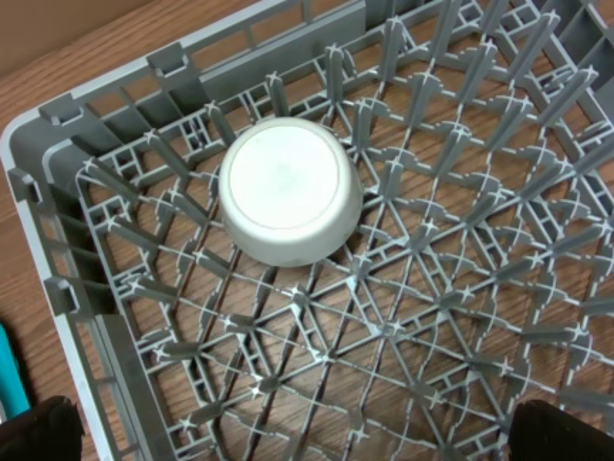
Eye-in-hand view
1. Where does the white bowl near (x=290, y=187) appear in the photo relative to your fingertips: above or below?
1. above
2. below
1.
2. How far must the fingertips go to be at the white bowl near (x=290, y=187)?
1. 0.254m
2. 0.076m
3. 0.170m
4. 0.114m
1.
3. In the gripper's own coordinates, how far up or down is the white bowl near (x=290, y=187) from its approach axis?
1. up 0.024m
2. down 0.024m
2.
